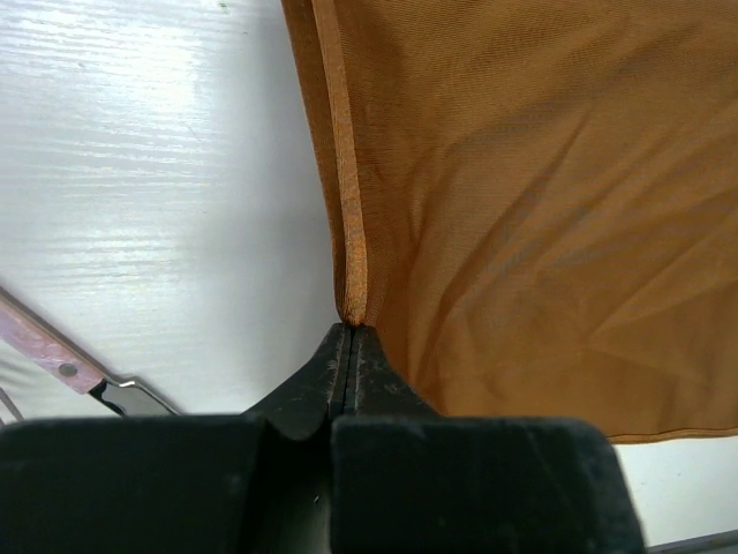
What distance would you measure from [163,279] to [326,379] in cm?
11.3

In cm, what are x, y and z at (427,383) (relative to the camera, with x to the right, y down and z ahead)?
(2.7, 5.0, 22.4)

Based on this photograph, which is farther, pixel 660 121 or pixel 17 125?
pixel 660 121

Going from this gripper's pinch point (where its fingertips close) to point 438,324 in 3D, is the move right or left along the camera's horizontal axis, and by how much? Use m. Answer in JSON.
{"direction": "right", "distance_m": 0.037}

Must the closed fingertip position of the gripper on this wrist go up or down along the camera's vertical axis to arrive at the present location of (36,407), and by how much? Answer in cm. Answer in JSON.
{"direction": "down", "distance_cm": 3.6}

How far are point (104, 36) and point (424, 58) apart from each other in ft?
0.35

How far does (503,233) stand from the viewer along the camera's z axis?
0.20m

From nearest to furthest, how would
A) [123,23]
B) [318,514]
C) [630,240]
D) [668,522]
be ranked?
[318,514]
[123,23]
[630,240]
[668,522]

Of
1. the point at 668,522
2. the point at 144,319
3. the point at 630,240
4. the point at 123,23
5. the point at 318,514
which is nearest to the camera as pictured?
the point at 318,514

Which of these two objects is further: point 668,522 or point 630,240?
point 668,522

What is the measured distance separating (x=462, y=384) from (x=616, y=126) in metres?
0.14

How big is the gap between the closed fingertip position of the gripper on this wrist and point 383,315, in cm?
4.6

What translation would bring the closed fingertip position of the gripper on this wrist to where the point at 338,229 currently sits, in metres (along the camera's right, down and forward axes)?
(-0.007, -0.036, 0.018)

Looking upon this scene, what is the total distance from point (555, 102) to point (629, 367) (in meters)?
0.16

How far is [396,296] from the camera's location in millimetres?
198

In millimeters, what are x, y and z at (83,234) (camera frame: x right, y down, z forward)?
(-107, -18, 165)

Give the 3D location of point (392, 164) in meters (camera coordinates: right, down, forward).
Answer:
(0.008, -0.047, 0.180)

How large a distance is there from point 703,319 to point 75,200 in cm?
31.3

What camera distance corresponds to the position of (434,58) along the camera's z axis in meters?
0.17

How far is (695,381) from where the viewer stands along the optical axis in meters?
0.27

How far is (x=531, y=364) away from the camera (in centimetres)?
23.8

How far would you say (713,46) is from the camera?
18.9 centimetres

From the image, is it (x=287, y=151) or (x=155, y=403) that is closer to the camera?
(x=287, y=151)

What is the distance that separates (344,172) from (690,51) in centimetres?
15.8

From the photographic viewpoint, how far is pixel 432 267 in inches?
8.00

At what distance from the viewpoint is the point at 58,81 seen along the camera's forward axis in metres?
0.14

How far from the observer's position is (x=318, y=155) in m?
0.16
